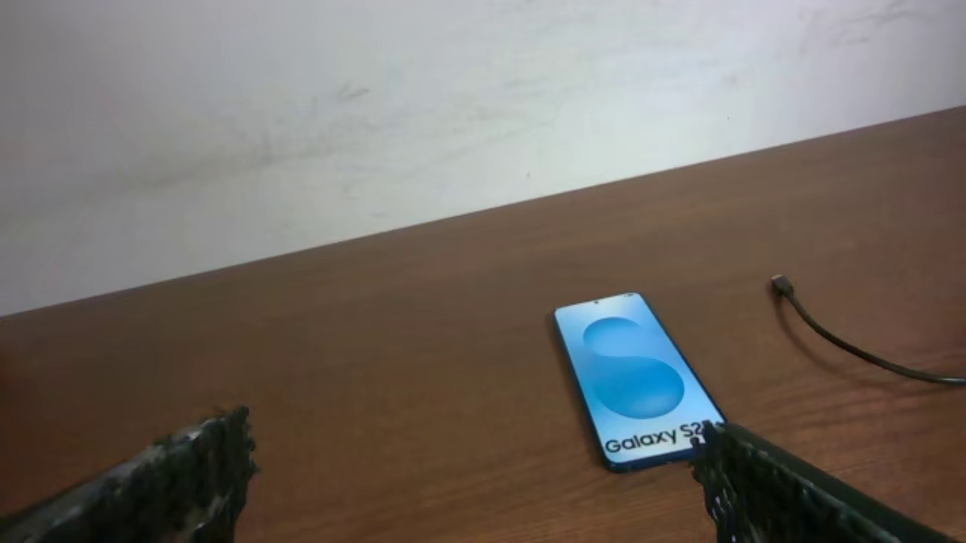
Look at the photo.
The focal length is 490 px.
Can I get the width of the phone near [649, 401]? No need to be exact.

0.07 m

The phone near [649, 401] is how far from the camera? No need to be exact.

0.31 m

